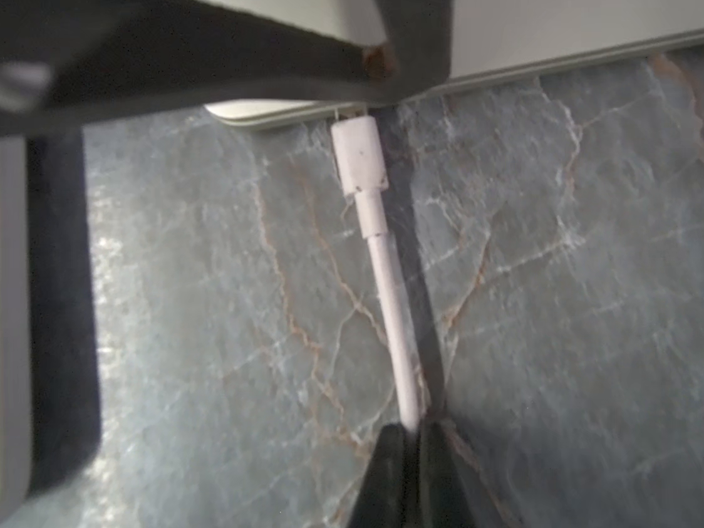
the depth at the surface at 343,114, in cm? Roughly is fine.
10
Measure the surface at 357,217 to the surface at 343,114, straight line. (Unit: cm) Roughly is fine.
2
Given 5.1 centimetres, is the surface at 445,142 nearer the camera than that? True or false?
False.
How far is it from the surface at 445,142 over to the surface at 476,113, in cm? Roughly is fine.
1
i need the depth for the surface at 243,258
(Unit: cm) Roughly is fine.
10
